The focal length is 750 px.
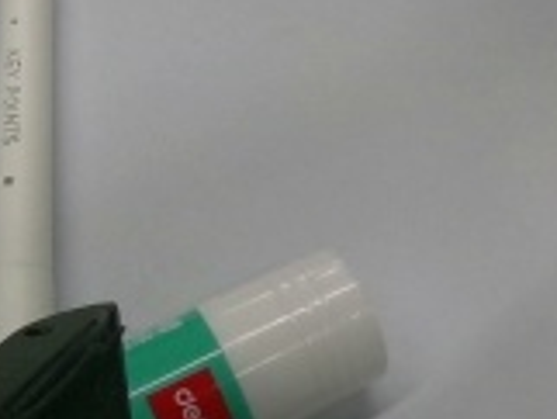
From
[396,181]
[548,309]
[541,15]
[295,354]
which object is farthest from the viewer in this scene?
[541,15]

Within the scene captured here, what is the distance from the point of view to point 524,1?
0.679 feet

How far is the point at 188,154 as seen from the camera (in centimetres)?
17.9

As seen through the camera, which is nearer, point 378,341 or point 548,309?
point 378,341

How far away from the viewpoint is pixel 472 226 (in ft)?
0.53

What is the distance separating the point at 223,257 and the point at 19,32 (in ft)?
0.24

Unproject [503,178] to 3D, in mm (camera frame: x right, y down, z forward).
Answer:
(52, -7, 170)

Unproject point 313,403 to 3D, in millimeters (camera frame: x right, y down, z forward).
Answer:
(6, 32, 123)

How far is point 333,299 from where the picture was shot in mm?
125

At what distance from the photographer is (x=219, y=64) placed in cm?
19.6

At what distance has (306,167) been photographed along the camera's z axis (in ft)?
0.57

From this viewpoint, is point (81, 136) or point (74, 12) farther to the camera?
point (74, 12)

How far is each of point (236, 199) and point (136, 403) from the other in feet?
0.21

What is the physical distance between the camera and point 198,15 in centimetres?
20.7

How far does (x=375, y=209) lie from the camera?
0.547 ft

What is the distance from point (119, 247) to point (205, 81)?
0.05 metres
